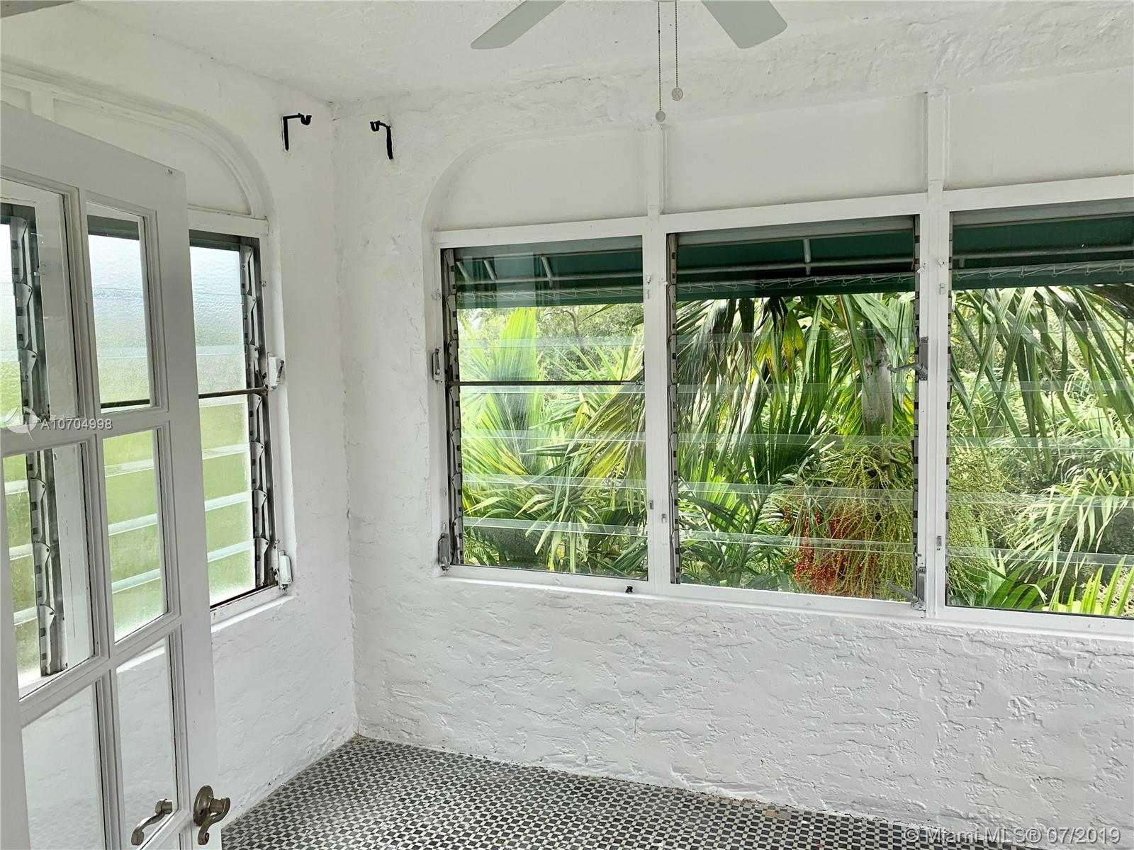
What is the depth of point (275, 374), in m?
3.388
